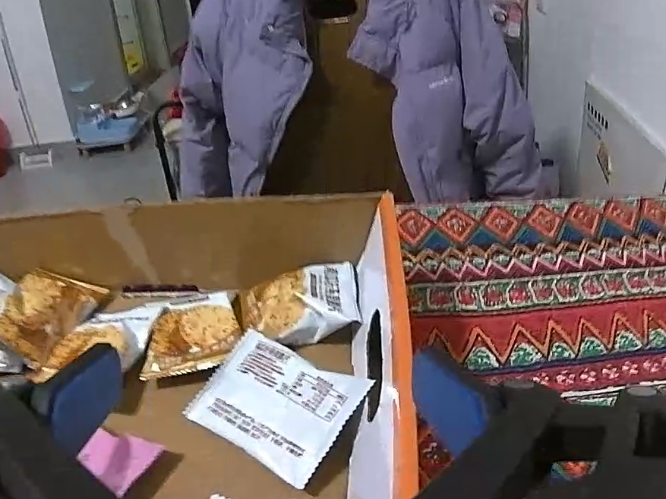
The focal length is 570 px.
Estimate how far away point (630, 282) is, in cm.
32.8
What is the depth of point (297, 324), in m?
0.322
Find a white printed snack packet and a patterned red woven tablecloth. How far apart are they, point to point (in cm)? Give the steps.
White printed snack packet: at (282, 405), depth ≈ 26.8 cm
Patterned red woven tablecloth: at (607, 302), depth ≈ 31.5 cm
Offset across the image ≈ 21.4 cm
Depth offset = 31.5 − 26.8 = 4.7 cm
Distance = √(offset across the image² + depth offset²) = √(21.4² + 4.7²) = 21.9 cm
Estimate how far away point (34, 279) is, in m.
0.371
